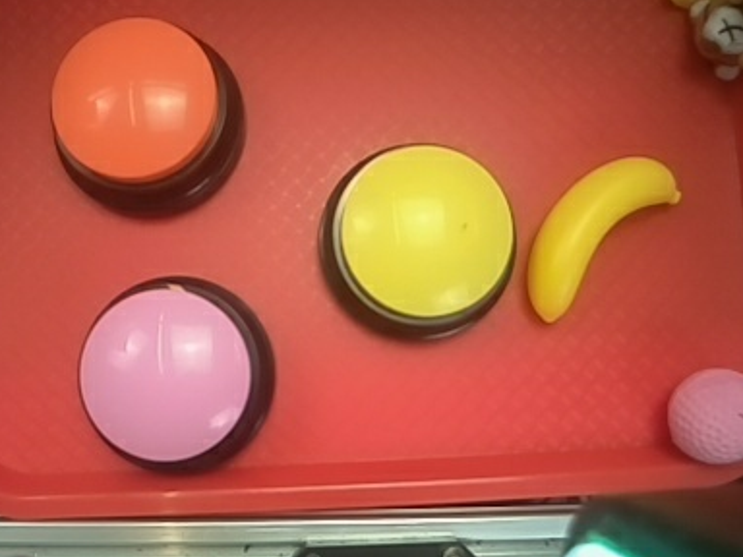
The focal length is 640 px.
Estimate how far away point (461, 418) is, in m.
0.293
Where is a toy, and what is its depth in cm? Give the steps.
Pixel: (591, 231)
Edge pixels: (528, 289), (658, 161)
Size in pixels = sqrt((658 - 528)**2 + (289 - 161)**2) = 182 px
True size ~ 8.4 cm
Depth = focal length * true size / size in pixels = 640 * 8.4 / 182 = 29.5 cm
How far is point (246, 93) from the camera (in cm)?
29.6
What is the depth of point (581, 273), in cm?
27.9
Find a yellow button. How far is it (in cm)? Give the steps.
Pixel: (426, 234)
Edge pixels: (335, 232), (513, 232)
Size in pixels = 513 - 335 = 178 px
True size ~ 7.4 cm
Depth = focal length * true size / size in pixels = 640 * 7.4 / 178 = 26.6 cm
